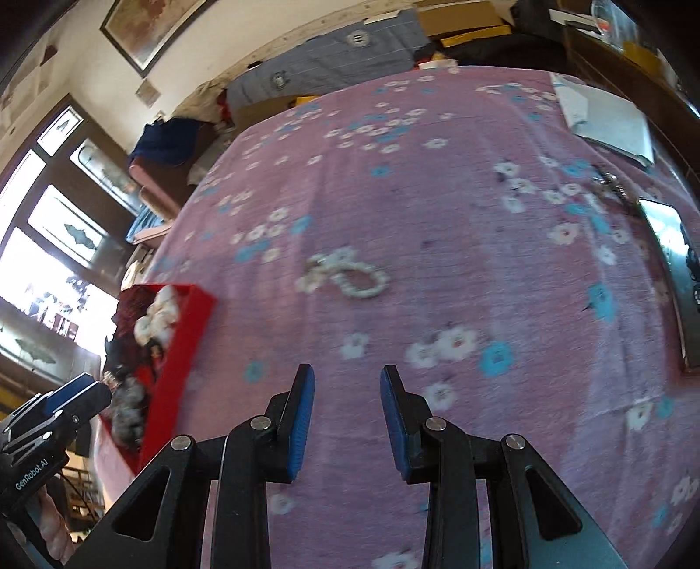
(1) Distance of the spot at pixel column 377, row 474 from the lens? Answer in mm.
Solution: It's 143 millimetres away.
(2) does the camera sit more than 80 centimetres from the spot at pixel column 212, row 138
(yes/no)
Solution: yes
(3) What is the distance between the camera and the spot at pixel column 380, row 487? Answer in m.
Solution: I'd say 0.138 metres.
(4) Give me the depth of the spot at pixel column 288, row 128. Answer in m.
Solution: Roughly 0.451 metres.
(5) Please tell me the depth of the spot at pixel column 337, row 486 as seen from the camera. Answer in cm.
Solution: I'd estimate 14.8 centimetres.
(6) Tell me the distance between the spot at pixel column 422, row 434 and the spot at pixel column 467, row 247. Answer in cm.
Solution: Best guess: 15.7 centimetres.
